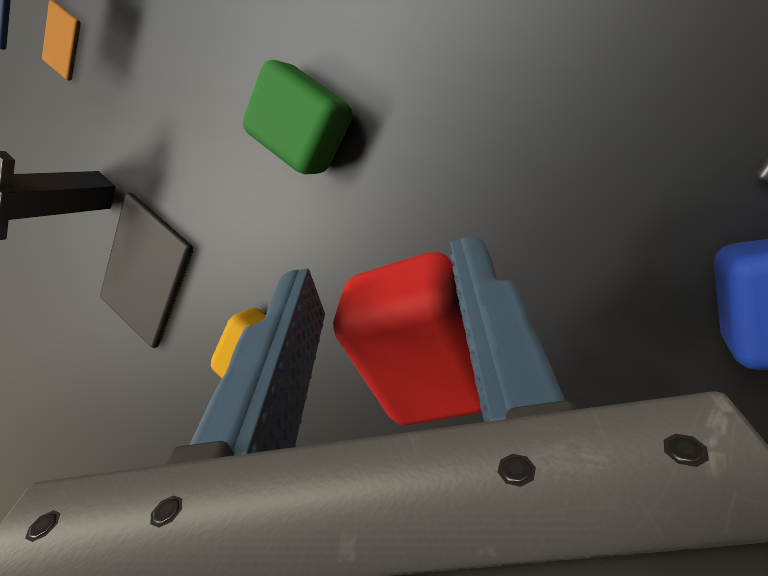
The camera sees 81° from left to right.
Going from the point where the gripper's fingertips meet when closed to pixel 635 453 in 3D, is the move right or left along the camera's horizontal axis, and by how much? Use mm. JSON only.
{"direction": "right", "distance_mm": 32}

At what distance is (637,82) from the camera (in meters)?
0.21

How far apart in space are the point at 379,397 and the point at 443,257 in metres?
0.06

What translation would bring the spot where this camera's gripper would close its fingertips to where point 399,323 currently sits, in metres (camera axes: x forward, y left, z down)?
(-0.007, -0.005, 0.015)

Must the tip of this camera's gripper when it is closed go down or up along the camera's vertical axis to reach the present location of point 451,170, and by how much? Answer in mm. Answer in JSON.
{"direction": "up", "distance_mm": 64}

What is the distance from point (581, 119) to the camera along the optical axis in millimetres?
224

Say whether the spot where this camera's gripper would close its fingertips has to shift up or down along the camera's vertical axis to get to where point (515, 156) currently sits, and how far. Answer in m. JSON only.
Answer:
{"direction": "up", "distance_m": 0.067}

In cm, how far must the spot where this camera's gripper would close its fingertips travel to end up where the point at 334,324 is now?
2.4

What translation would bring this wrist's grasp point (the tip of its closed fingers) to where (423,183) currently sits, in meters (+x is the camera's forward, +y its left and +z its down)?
(0.114, -0.023, -0.059)

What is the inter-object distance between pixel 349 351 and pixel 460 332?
1.54 inches

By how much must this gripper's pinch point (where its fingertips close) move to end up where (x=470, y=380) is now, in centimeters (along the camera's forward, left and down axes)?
(0.6, -3.0, 3.6)

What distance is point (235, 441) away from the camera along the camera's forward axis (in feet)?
0.30

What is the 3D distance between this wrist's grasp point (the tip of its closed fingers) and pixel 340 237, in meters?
0.15

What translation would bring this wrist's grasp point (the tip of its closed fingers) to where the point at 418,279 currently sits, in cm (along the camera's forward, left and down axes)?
(-0.3, -1.1, 0.0)

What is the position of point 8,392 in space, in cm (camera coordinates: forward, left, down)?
(58.8, 48.8, 13.6)

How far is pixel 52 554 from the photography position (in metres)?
0.06

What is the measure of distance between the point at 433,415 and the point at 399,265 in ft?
0.20

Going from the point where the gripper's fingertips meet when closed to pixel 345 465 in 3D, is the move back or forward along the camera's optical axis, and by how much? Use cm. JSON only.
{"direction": "back", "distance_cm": 8.9}

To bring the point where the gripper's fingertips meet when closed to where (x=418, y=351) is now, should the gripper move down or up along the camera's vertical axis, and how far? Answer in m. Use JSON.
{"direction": "down", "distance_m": 0.025}

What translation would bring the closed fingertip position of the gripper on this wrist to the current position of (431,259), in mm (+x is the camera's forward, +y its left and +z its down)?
(4, -16, -7)
